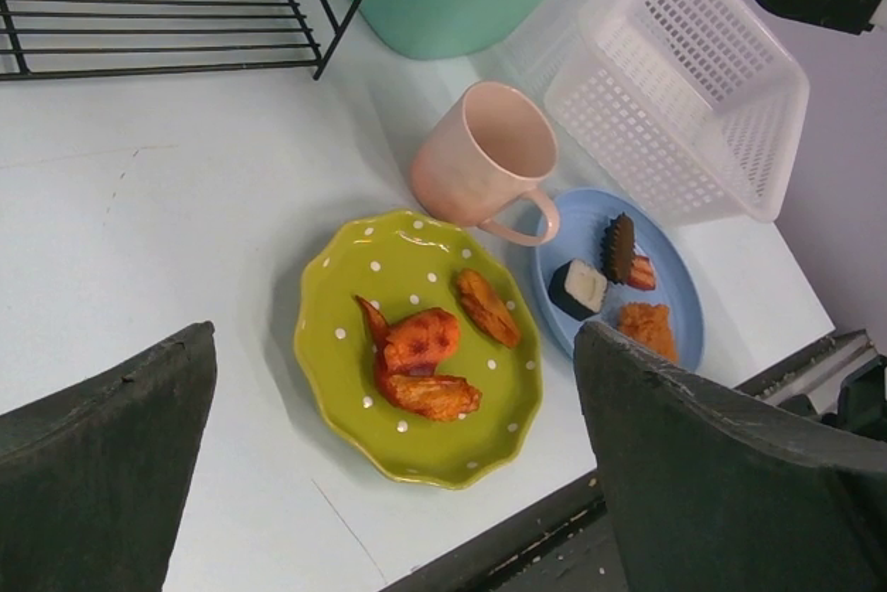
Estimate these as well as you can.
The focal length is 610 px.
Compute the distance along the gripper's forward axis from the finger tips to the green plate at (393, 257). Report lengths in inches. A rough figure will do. ~8 inches
